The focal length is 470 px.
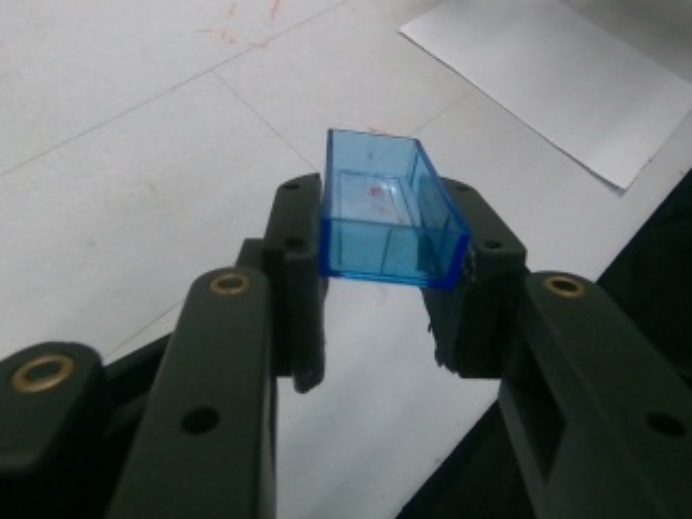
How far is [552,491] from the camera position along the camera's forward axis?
68 mm

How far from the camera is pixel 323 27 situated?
25.7cm

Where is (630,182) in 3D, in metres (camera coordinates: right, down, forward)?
(0.143, -0.039, 0.237)

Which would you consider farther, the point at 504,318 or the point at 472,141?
the point at 472,141

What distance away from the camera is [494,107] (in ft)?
0.816

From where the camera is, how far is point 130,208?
0.630 feet

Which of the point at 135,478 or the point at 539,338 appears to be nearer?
the point at 135,478

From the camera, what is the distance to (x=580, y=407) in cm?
5.9

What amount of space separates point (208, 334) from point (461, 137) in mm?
199

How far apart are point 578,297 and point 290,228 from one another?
0.052 m

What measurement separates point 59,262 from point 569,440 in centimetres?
18.2

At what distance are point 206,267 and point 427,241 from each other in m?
0.119

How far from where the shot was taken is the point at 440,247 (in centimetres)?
9.0

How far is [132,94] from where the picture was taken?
0.218 m

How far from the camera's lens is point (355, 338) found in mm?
181

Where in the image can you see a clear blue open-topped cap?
(390,210)

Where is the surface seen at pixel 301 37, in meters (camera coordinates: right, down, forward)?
(-0.024, -0.119, 0.251)

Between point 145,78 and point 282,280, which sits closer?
point 282,280
